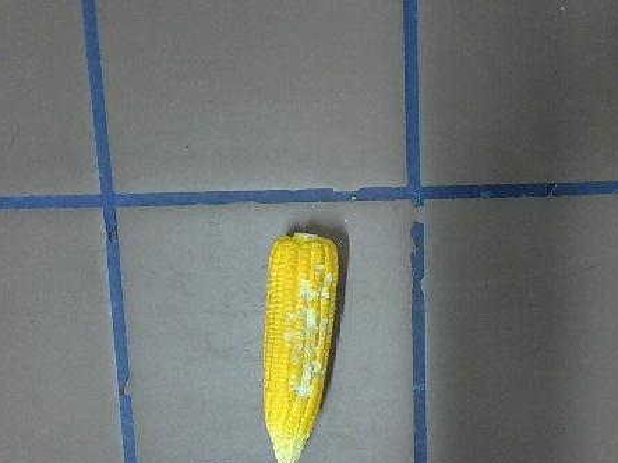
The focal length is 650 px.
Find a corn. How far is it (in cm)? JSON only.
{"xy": [303, 267], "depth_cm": 45.7}
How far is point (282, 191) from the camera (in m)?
0.491
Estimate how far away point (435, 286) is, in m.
0.498
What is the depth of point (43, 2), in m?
0.474
